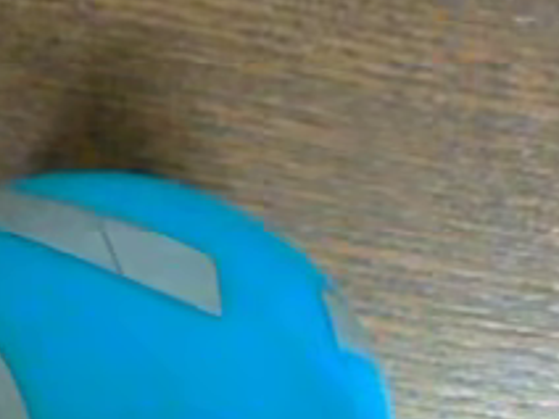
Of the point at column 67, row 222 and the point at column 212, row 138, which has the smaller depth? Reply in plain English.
Weighing the point at column 67, row 222 against the point at column 212, row 138 for camera distance, the nearer is the point at column 67, row 222.
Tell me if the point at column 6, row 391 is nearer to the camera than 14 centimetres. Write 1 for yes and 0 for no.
1
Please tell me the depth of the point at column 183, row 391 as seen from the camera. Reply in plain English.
From the lens, the point at column 183, row 391 is about 6.7 centimetres away.
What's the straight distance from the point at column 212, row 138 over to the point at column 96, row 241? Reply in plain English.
The actual distance between the point at column 212, row 138 and the point at column 96, row 241 is close to 5.0 centimetres.
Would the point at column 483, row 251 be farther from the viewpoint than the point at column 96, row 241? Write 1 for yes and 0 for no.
1
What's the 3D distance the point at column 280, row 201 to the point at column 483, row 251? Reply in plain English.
Going straight from the point at column 280, row 201 to the point at column 483, row 251 covers 2.9 centimetres.
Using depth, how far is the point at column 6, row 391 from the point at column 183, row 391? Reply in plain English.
The point at column 6, row 391 and the point at column 183, row 391 sit about 1.4 centimetres from each other.
